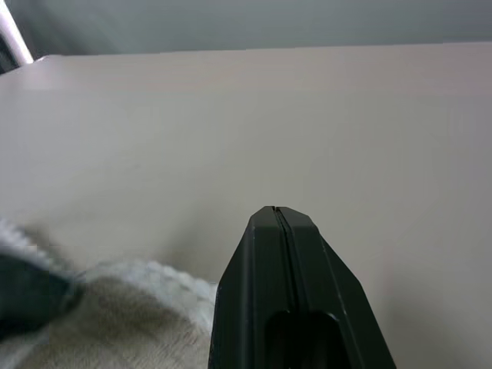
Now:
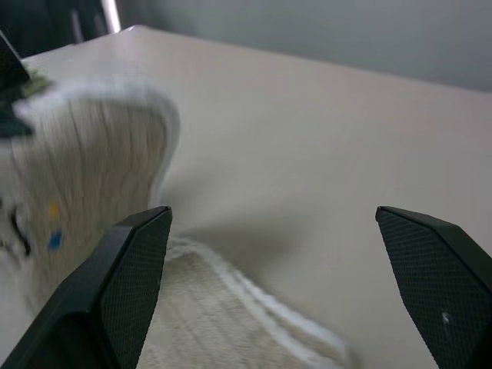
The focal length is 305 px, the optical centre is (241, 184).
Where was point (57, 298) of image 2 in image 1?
on the gripper
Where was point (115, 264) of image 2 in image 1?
on the gripper
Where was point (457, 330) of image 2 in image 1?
on the gripper
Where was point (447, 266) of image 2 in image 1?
on the gripper
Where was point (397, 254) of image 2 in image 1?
on the gripper
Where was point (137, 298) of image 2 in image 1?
on the gripper
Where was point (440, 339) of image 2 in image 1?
on the gripper
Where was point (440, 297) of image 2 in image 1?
on the gripper
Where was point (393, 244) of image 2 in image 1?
on the gripper
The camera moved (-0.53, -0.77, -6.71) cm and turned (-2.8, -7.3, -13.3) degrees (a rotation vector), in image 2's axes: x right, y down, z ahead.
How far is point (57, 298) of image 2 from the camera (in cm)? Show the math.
In image 1: it moves with the camera, so can't triangulate
Depth by eye ≈ 5.8 cm
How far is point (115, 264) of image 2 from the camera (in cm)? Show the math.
In image 1: it moves with the camera, so can't triangulate
Depth by eye ≈ 6.3 cm
